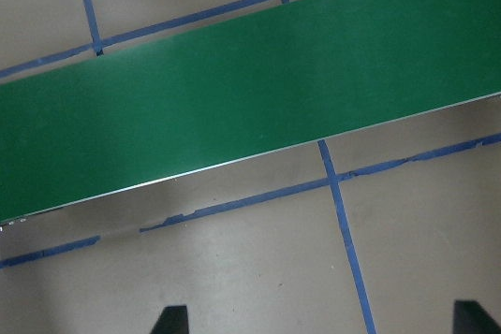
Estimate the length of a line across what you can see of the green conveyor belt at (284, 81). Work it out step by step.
True size ~ 14.5 cm
Endpoints: (266, 10), (300, 142)
Size in the image = sqrt((300 - 266)**2 + (142 - 10)**2) = 136 px
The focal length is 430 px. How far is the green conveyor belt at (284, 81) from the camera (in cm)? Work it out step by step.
Depth = focal length * true size / size in the image = 430 * 14.5 / 136 = 45.8 cm
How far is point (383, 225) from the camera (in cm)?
52.7
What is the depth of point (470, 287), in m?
0.521
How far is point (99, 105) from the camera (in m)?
0.474
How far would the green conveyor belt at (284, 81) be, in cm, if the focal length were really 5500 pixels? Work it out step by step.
Depth = focal length * true size / size in the image = 5500 * 14.5 / 136 = 586.4 cm
